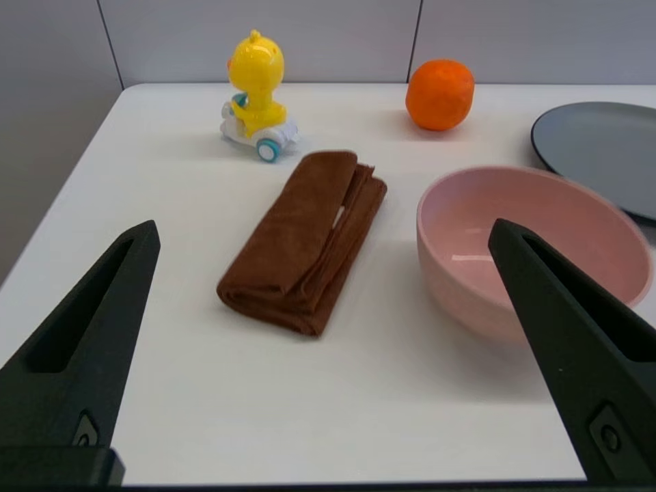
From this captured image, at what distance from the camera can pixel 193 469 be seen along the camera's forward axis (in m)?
0.256

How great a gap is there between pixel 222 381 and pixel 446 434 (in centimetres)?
15.0

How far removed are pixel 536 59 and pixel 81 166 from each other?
1.936 ft

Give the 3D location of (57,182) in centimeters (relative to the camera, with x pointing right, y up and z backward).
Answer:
(-47.5, 11.1, -73.7)

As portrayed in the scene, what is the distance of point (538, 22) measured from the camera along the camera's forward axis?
577 mm

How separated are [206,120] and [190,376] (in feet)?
1.138

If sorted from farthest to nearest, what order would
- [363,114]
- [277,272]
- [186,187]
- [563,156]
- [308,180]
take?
[363,114], [563,156], [186,187], [308,180], [277,272]

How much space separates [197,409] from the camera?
282 mm

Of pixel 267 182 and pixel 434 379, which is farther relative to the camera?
pixel 267 182

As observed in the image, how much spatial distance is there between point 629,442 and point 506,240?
56 mm

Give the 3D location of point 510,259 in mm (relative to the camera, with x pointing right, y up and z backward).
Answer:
(47, -3, -116)

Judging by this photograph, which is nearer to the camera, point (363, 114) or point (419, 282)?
point (419, 282)

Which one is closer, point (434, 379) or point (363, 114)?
point (434, 379)

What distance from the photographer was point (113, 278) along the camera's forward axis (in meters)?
0.096

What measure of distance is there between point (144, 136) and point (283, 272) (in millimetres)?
305

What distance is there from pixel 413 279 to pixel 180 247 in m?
0.203

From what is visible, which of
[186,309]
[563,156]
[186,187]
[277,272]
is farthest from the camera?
[563,156]

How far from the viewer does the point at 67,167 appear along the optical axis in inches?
28.08

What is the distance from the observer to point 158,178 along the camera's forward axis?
0.452m

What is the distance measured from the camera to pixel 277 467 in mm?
261

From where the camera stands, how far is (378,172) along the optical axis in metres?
0.472

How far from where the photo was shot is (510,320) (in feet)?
0.870

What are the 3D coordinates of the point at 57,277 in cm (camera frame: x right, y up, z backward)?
(-22.8, -2.7, -35.3)
